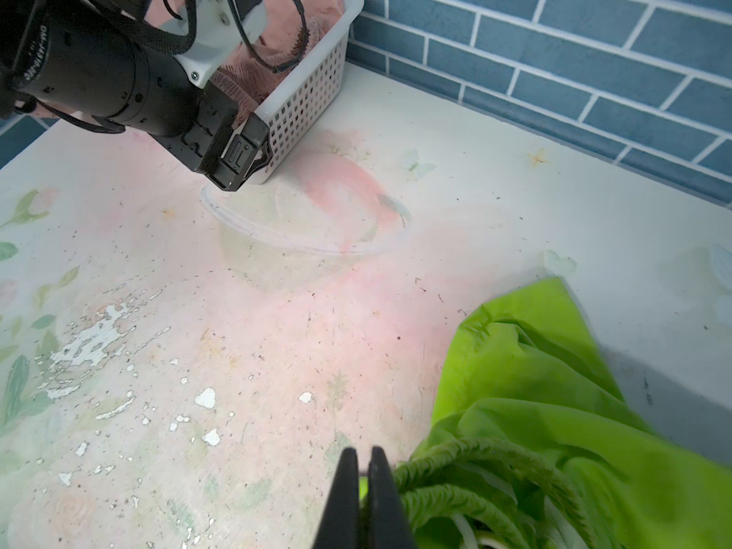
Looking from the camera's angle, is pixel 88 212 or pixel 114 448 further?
pixel 88 212

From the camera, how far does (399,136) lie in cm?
42.1

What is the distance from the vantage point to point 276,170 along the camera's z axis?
1.348ft

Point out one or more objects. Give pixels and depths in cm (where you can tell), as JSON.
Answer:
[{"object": "white perforated basket", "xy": [307, 95], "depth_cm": 37.5}, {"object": "clear plastic bowl", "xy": [307, 223]}]

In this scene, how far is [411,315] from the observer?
32.3 centimetres

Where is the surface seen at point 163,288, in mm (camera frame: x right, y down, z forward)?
(-235, 16, 352)

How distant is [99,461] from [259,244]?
252 millimetres

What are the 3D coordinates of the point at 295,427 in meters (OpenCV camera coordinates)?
(-0.066, 0.136, 0.286)

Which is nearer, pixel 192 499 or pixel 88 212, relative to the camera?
pixel 192 499

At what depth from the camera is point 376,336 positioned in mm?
316

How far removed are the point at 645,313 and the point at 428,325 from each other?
21.4 centimetres

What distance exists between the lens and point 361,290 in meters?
0.337

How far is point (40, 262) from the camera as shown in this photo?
1.234ft

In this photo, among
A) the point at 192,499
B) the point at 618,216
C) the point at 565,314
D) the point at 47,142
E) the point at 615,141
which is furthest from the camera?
the point at 47,142

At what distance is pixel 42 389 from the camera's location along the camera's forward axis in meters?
0.313

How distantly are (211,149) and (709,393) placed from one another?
475mm

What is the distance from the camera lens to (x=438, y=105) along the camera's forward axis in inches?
17.30

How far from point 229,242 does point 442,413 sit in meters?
0.295
